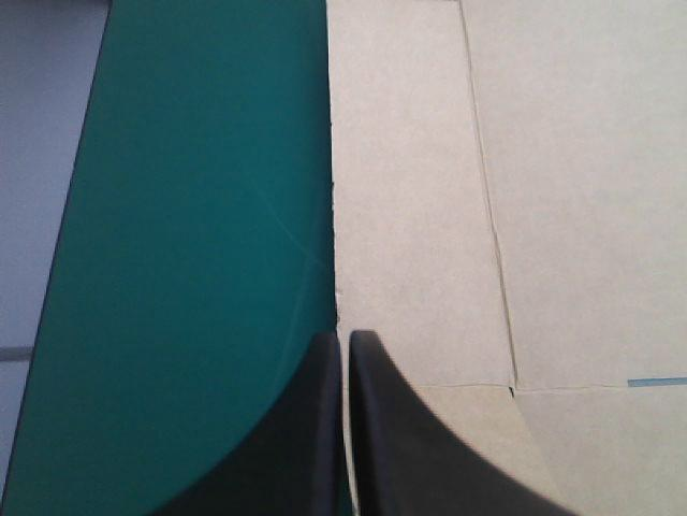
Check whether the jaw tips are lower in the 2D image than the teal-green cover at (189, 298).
yes

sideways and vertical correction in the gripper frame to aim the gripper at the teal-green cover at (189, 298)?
left by 99 mm and down by 95 mm

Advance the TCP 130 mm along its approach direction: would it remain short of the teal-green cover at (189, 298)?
yes

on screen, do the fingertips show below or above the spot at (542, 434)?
above

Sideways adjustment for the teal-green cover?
left by 99 mm

